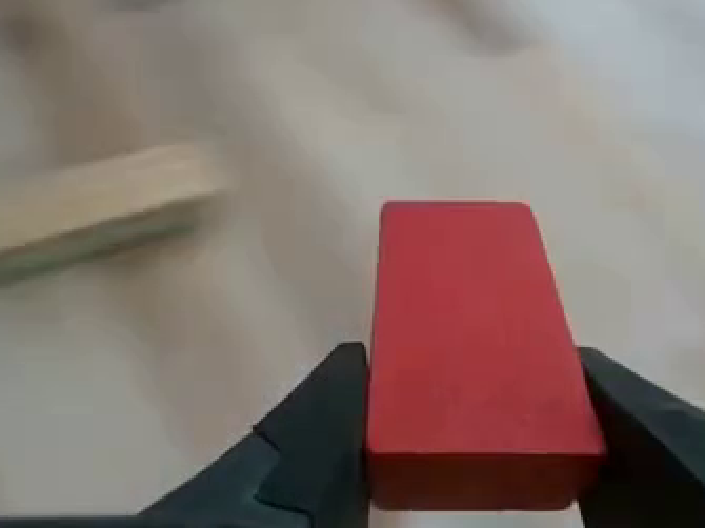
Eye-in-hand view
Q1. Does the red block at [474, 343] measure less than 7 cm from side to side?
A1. yes

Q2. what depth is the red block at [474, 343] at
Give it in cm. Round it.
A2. around 10 cm

